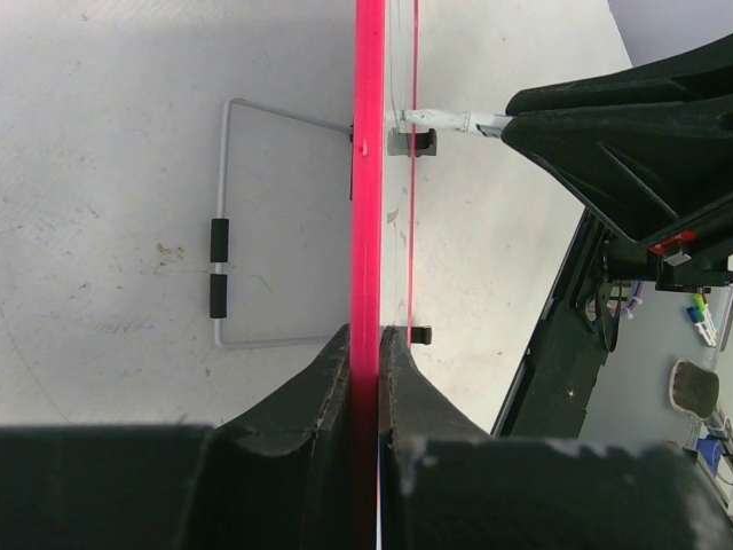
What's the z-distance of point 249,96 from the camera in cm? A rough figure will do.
Approximately 31 cm.
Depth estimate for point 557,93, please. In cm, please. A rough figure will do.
Approximately 20 cm.
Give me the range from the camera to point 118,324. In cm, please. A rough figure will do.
Approximately 27 cm.
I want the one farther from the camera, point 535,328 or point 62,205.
Point 535,328.
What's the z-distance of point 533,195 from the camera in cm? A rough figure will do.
Approximately 52 cm.
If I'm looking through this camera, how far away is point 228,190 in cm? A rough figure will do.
Approximately 31 cm.
